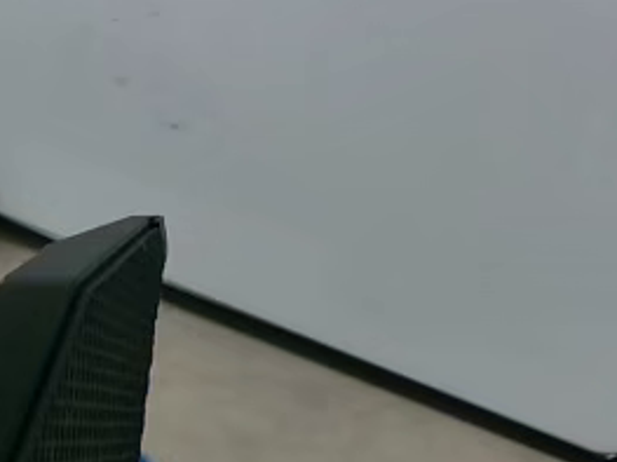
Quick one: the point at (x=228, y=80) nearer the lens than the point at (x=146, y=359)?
no
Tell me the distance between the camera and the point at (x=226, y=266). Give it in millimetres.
Roughly 228 millimetres.
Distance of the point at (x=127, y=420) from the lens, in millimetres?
That's 89 millimetres.
